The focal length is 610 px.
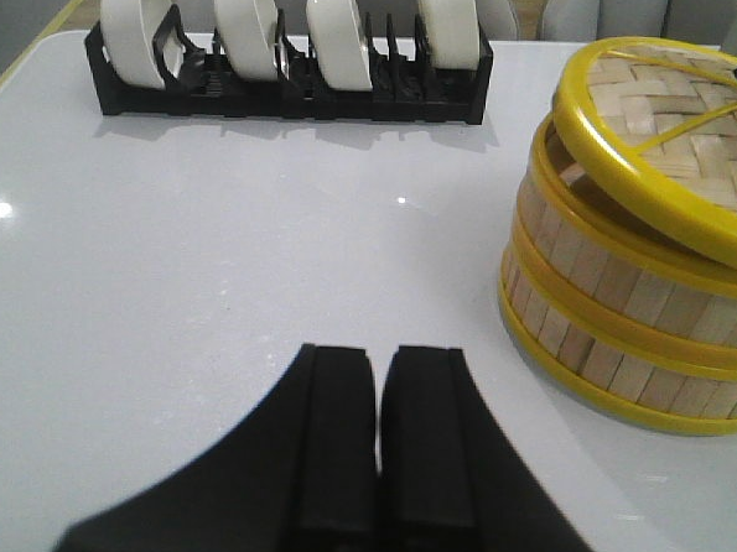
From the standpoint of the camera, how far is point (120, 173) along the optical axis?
564mm

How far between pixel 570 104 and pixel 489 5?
0.59 metres

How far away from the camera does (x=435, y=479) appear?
0.08m

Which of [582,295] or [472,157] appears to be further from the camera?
[472,157]

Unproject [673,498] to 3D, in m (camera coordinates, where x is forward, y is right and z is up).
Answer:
(0.354, 0.175, -0.128)

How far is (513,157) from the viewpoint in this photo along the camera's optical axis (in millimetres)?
615

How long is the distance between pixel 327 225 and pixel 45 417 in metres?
0.25

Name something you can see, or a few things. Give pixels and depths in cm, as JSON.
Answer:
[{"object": "lid", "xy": [669, 120], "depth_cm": 35.0}]

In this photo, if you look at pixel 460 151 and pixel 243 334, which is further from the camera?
pixel 460 151

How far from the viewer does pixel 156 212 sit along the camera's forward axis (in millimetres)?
526

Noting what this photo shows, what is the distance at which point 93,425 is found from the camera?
0.37 m

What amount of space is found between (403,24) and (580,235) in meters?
0.68

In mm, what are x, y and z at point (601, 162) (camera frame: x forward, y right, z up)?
(308, 119, 58)

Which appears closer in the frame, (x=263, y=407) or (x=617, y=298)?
(x=263, y=407)

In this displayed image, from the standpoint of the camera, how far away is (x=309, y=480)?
78mm

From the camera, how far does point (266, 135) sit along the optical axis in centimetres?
62.3

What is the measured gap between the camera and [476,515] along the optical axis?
0.07m

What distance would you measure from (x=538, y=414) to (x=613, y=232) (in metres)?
0.13
